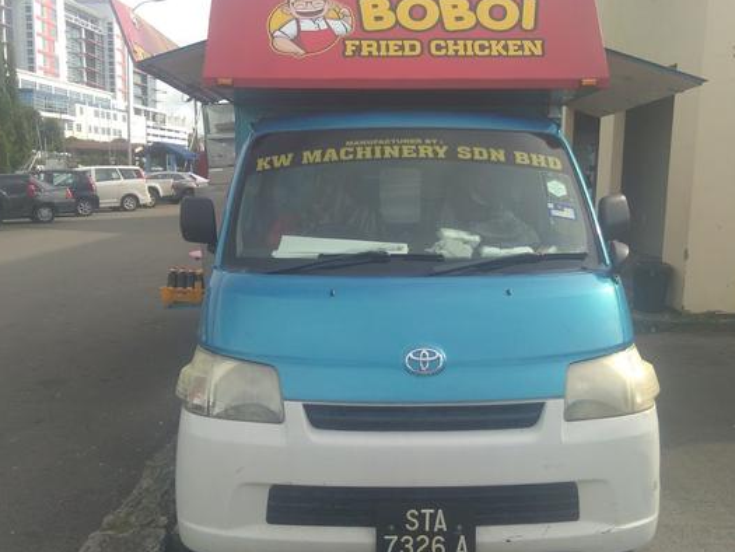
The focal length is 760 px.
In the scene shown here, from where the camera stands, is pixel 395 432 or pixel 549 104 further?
pixel 549 104

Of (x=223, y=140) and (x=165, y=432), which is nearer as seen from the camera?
(x=165, y=432)

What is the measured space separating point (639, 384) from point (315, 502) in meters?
1.33

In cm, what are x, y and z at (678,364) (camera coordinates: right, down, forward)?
(294, 84, 709)

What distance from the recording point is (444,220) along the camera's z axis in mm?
3704

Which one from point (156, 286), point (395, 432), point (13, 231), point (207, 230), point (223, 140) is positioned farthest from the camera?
point (13, 231)

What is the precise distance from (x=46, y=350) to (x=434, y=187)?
544cm

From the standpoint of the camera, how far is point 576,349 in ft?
9.50

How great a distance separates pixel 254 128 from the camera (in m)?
4.22

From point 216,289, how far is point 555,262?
1479mm

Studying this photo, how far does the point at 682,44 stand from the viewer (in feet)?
29.5

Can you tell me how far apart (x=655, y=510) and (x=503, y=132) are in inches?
78.4

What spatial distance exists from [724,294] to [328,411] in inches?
287

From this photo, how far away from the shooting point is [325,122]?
4048mm

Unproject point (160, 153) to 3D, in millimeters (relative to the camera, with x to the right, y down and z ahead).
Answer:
(-15859, -9383, 58845)

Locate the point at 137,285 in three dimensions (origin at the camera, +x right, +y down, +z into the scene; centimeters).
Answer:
(-358, 14, 1197)

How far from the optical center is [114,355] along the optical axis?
7.57 metres

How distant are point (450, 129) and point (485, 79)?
1.13ft

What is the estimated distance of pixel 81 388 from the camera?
642 cm

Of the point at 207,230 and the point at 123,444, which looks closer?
the point at 207,230

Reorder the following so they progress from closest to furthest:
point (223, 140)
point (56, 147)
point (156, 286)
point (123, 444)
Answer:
point (123, 444)
point (223, 140)
point (156, 286)
point (56, 147)

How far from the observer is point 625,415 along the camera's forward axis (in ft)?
9.45

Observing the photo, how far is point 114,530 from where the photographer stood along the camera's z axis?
3.71m
